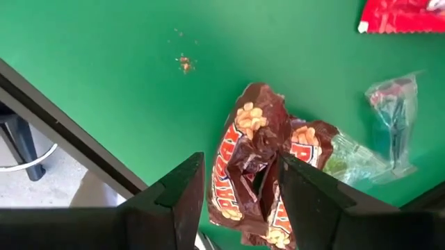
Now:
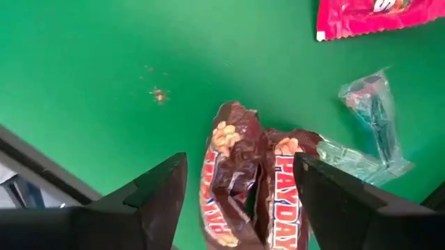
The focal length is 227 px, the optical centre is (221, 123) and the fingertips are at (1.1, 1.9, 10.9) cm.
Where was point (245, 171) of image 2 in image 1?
[262, 155]
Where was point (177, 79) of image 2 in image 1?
[206, 49]
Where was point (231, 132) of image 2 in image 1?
[257, 116]
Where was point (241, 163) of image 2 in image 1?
[262, 147]
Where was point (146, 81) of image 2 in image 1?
[173, 46]
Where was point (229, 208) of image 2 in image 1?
[240, 187]
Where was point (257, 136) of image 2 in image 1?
[281, 123]
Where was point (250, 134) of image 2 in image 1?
[276, 120]
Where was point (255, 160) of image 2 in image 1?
[275, 146]
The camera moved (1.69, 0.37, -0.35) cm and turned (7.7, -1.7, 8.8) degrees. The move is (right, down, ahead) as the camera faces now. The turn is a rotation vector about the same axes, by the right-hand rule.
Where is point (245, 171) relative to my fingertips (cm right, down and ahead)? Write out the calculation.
Match in image 1: (262, 155)
Lens distortion: small
Corrected for the turn = (262, 155) rotated by (-7.7, 1.7, -8.8) degrees = (277, 180)
Parallax in x = 277 - 245 = 32 px
Pixels from centre = 277 - 221 = 56 px
Depth = (focal length * move right - pixels from centre * move ahead) / parallax = (227 * 1.69 - 56 * (-0.35)) / 32 = (383.63 - (-19.6)) / 32 = 403.23 / 32 = 12.6 cm
Right of the camera = (x - centre x) * depth / focal length = (245 - 221) * 12.6 / 227 = 1.3 cm
Down from the camera = (y - centre y) * depth / focal length = (171 - 123) * 12.6 / 227 = 2.7 cm
From the fingertips = (right, down, depth) - fingertips = (1.3, 2.7, 12.6) - (1.1, 1.9, 10.9) = (0.2, 0.8, 1.7) cm
If I closed now, would that point be between the fingertips? maybe
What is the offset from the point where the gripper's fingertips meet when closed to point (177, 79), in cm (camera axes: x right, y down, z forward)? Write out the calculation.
Match in image 1: (206, 49)
Lens distortion: small
Corrected for the turn = (206, 49) rotated by (-7.7, 1.7, -8.8) degrees = (205, 84)
Parallax in x = 205 - 177 = 28 px
Pixels from centre = 205 - 221 = -16 px
Depth = (focal length * move right - pixels from centre * move ahead) / parallax = (227 * 1.69 - (-16) * (-0.35)) / 28 = (383.63 - 5.6) / 28 = 378.03 / 28 = 13.5 cm
Right of the camera = (x - centre x) * depth / focal length = (177 - 221) * 13.5 / 227 = -2.6 cm
Down from the camera = (y - centre y) * depth / focal length = (79 - 123) * 13.5 / 227 = -2.6 cm
From the fingertips = (right, down, depth) - fingertips = (-2.6, -2.6, 13.5) - (1.1, 1.9, 10.9) = (-3.7, -4.5, 2.6) cm
If I closed now, would that point be between the fingertips? no
